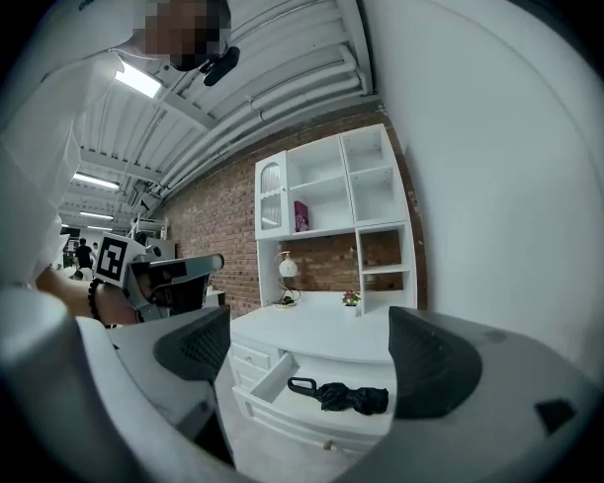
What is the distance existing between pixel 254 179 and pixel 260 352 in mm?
1654

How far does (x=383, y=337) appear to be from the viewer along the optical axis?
545mm

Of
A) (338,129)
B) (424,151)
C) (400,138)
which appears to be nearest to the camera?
(424,151)

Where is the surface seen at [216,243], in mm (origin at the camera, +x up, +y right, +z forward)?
(-30, -1129, 1842)

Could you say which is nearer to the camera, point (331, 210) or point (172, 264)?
point (172, 264)

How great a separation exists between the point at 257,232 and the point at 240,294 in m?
0.929

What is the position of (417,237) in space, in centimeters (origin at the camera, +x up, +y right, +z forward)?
(2.6, 85.6, 94.3)

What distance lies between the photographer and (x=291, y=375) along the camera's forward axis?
0.516 metres

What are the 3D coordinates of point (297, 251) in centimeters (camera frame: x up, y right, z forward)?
(-8.9, -4.4, 133.9)

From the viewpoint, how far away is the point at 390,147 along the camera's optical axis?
0.748 metres

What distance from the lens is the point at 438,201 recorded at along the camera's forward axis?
62.4 cm

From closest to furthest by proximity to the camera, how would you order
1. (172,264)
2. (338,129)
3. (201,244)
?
(172,264)
(338,129)
(201,244)

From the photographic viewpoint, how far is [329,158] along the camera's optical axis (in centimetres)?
114.9

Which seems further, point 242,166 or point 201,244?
point 201,244

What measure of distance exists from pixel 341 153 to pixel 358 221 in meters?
0.477

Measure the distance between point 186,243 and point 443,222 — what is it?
10.469 ft

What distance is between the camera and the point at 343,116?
1.227m

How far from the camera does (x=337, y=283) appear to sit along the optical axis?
46.34 inches

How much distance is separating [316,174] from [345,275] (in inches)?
34.67

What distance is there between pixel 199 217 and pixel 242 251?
1.158 meters

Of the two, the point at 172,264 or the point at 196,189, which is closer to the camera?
the point at 172,264

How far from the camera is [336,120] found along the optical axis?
4.120 feet

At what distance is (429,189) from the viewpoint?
0.702 m
